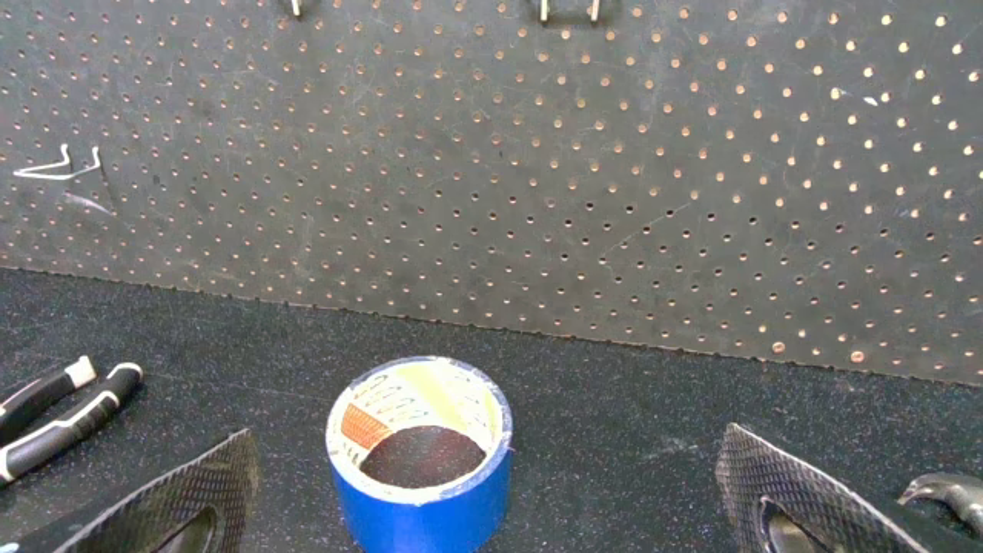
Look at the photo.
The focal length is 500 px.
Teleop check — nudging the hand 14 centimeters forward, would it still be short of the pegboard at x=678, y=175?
Yes.
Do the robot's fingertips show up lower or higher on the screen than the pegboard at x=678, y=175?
Lower.
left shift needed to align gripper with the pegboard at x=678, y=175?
No.
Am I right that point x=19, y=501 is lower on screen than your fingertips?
Yes.
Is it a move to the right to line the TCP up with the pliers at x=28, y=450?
No.
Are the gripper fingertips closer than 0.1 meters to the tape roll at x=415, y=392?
No.
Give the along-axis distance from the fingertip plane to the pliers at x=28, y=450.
About 8.8 centimeters.
